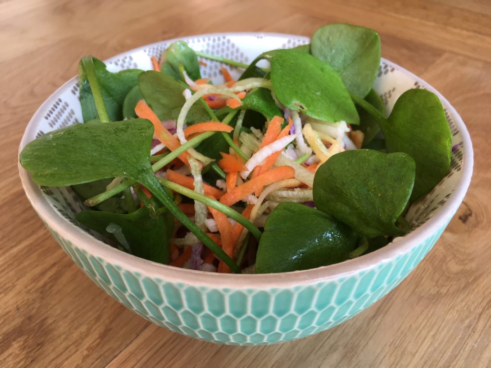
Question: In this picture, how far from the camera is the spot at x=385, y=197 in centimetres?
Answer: 20.7 cm, roughly.

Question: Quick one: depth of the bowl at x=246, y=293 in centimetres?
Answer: 18.7 cm.

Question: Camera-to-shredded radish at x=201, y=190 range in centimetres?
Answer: It's about 24.5 cm away.

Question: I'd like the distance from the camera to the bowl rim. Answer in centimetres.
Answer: Estimated at 18.6 cm.

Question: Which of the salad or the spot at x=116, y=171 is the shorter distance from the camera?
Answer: The spot at x=116, y=171, I think.

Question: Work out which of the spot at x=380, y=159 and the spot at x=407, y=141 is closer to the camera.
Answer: That's the spot at x=380, y=159.

